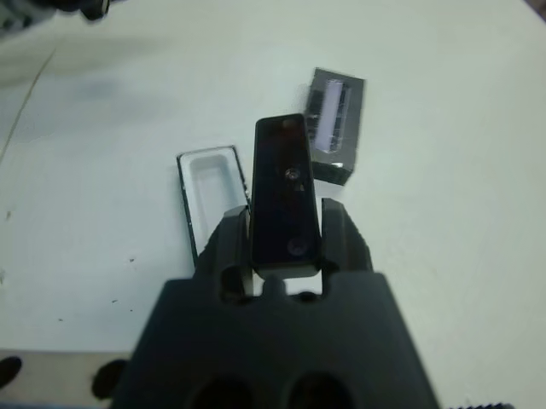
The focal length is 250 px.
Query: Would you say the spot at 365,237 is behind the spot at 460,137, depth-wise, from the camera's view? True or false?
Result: False
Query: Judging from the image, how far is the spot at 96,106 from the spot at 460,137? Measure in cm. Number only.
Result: 37.9
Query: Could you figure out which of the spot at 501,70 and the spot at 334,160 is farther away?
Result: spot at 501,70
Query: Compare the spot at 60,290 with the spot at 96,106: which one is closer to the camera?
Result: spot at 60,290
